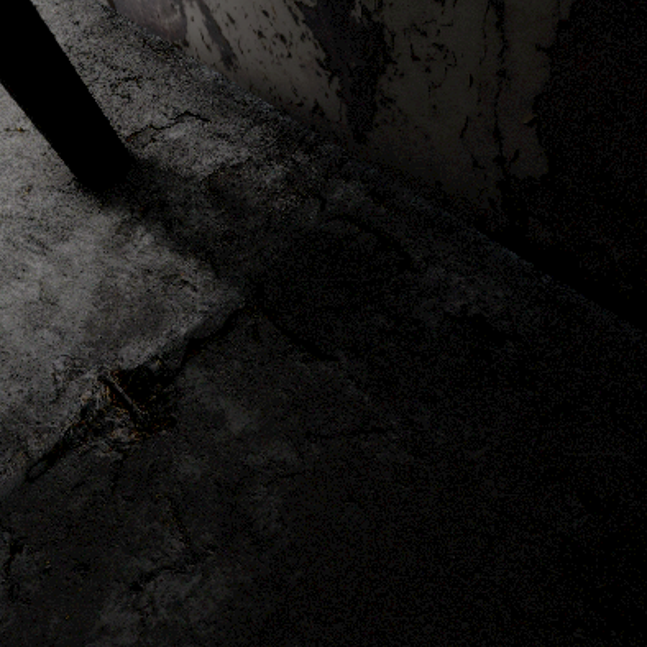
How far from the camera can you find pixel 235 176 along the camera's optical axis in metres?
5.28

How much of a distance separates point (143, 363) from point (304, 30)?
10.1 feet

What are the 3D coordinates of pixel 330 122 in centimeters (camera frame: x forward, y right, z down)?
(503, 7, -197)

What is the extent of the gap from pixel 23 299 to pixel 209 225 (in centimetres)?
181

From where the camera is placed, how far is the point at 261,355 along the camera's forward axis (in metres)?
4.29

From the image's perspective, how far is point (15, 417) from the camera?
14.4ft

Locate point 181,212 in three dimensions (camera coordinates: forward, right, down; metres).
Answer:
(5.16, -1.38, -1.10)

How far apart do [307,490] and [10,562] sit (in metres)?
2.14

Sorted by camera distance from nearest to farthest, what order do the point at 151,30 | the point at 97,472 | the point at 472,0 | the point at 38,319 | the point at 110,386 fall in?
the point at 472,0 < the point at 97,472 < the point at 110,386 < the point at 38,319 < the point at 151,30

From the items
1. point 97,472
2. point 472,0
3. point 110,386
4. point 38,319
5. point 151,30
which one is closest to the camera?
point 472,0

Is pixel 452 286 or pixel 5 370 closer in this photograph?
pixel 452 286

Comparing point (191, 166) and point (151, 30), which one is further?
point (151, 30)

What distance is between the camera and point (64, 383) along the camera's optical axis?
447cm

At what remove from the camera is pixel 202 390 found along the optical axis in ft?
13.9

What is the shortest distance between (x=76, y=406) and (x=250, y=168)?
2.73 m

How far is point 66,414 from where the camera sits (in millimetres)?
4334

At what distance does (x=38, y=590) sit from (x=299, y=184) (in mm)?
3827

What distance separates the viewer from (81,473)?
408 cm

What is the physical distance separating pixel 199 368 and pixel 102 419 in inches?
32.7

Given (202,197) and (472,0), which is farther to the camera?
(202,197)

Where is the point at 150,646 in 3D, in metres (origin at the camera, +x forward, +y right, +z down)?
(3.47, -1.08, 2.02)

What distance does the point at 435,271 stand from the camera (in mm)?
4388

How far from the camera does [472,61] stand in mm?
3224
